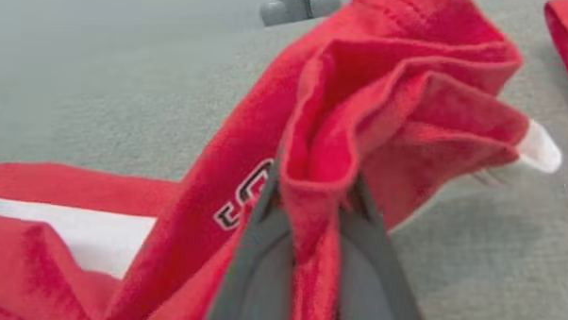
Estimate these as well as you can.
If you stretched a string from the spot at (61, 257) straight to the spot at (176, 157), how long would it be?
0.082 m.

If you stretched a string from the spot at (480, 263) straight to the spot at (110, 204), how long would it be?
0.148 m.

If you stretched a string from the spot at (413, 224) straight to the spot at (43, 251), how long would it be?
0.133 m.

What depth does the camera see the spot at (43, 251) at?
0.171 m.

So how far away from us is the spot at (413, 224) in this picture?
0.170 m.

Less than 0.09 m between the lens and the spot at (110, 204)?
No.

